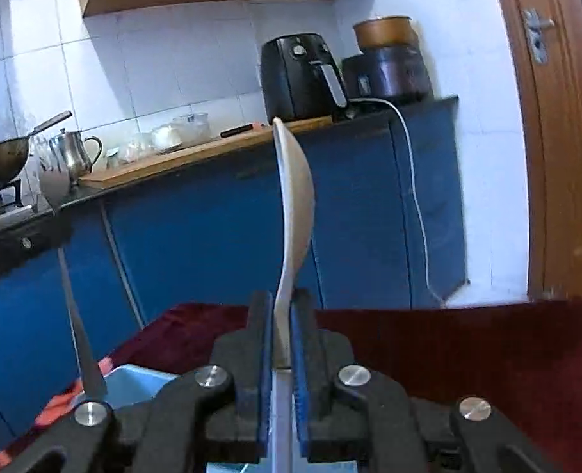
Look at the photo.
Of point (423, 44) and point (345, 41), which lies nearer to the camera? point (423, 44)
Range to point (40, 207)? I need it in cm. Roughly is fine. 63
Say which is more distant from the camera: point (398, 118) or point (345, 1). point (345, 1)
Quick check: how far is point (398, 118) from point (345, 1)? I need it in cm. Roughly is fine. 77
Of point (117, 321) and point (342, 192), which is a longer way from the camera? point (342, 192)
Now find how far point (40, 207) is from point (423, 44). I need it in cm. Roughly is fine. 139
Say how far point (342, 192) is from point (117, 321). I need it in cm. Roughly is fine. 65
